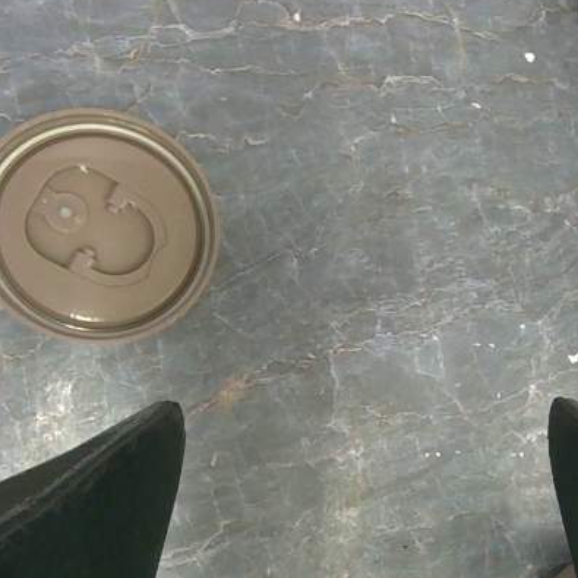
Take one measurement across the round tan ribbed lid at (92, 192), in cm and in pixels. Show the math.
Real size ≈ 11.7 cm
Edge pixels: (92, 109), (92, 340)
Size in the image = 340 − 109 = 231 px
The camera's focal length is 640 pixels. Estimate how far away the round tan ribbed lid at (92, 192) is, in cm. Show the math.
Depth = focal length × real size ÷ size in the image = 640 × 11.7 ÷ 231 = 32.4 cm
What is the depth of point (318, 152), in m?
0.37
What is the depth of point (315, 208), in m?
0.37
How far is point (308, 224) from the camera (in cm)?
36.6
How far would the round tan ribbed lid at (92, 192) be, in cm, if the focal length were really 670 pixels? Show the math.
Depth = focal length × real size ÷ size in the image = 670 × 11.7 ÷ 231 = 33.9 cm
